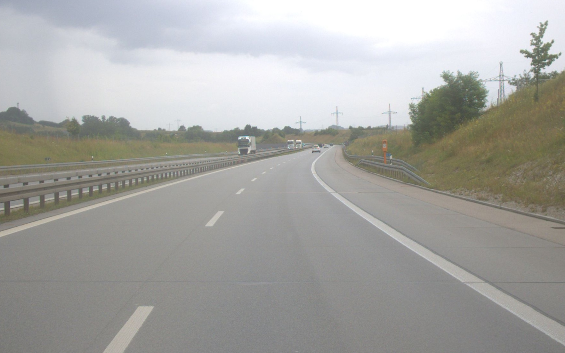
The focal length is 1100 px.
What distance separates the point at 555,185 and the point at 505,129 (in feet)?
94.3

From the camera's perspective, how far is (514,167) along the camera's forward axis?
42.5 metres

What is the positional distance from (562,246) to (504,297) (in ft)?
22.3

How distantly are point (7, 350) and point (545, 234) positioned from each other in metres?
14.4

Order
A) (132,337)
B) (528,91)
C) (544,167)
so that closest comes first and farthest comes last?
(132,337) → (544,167) → (528,91)

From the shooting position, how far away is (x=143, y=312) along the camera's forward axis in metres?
10.3

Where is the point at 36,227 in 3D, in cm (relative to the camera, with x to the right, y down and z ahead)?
(-484, 100, 2163)

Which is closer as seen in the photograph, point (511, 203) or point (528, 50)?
point (511, 203)

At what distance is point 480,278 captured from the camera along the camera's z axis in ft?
44.1

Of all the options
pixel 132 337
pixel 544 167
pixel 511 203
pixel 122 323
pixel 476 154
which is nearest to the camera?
pixel 132 337

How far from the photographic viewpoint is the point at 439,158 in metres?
73.8

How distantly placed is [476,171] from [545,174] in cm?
1426

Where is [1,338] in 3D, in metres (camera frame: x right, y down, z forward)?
(-2.26, 1.30, 8.84)

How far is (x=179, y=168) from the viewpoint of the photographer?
60.5m

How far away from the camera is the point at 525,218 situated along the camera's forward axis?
25.5 meters

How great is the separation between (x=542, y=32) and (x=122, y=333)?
57.6m

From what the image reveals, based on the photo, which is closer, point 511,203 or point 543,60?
point 511,203

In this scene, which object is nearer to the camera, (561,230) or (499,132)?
(561,230)

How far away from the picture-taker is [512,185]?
36.8 metres

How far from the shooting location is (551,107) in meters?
58.7

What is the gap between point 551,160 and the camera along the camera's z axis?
124ft

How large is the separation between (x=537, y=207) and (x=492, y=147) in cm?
2868

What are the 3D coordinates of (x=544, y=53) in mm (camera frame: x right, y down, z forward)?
(15121, -7035, 63175)
